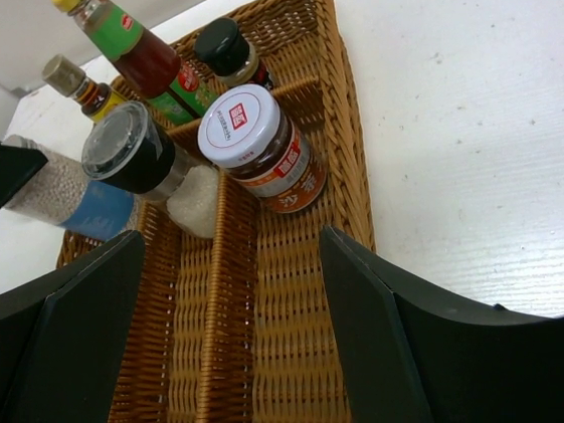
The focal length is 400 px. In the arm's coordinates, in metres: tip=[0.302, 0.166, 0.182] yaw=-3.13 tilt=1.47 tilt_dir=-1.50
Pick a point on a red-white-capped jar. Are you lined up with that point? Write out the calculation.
Red-white-capped jar: pixel (253, 147)
Going straight down, the gripper lands at: (367, 323)
Gap right in the image ~ -0.024 m
Gap up in the image ~ 0.092 m
Image right, in the arm's axes = (cos(yaw), sin(yaw)) = (cos(-3.13), sin(-3.13)) = (-1.000, -0.012)
Image up, in the arm's axes = (-sin(yaw), cos(yaw)) = (0.012, -1.000)
Move = gap right * image right + gap up * image up = -0.024 * (-1.000, -0.012) + 0.092 * (0.012, -1.000) = (0.025, -0.092) m
Goal = tip + move = (0.302, 0.166) + (0.025, -0.092) = (0.327, 0.074) m
Distance to move = sqrt(0.025**2 + (-0.092)**2) = 0.095 m
Lined up (within 0.02 m)? 0.095 >= 0.02, so no
